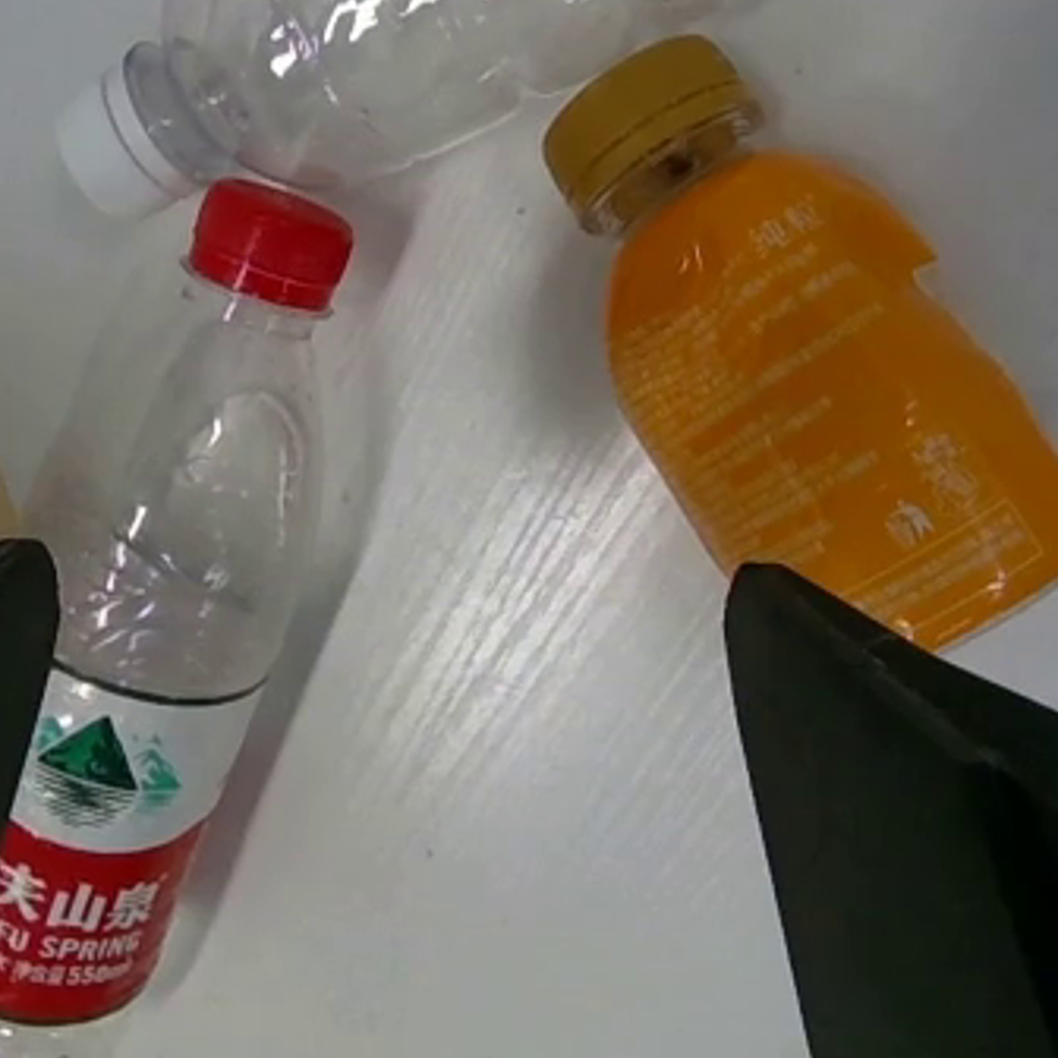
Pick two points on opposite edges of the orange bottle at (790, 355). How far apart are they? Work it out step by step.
Real span ≈ 11.7 cm
Edges: (606, 73), (971, 632)
Apparent span = √((971 - 606)² + (632 - 73)²) = 668 px
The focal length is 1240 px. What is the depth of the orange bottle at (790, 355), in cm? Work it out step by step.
Depth = focal length × real span / apparent span = 1240 × 11.7 / 668 = 21.7 cm
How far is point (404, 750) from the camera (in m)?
0.300
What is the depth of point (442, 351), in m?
0.281
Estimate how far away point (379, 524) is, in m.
0.293
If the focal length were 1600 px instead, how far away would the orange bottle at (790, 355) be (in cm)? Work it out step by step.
Depth = focal length × real span / apparent span = 1600 × 11.7 / 668 = 28.0 cm
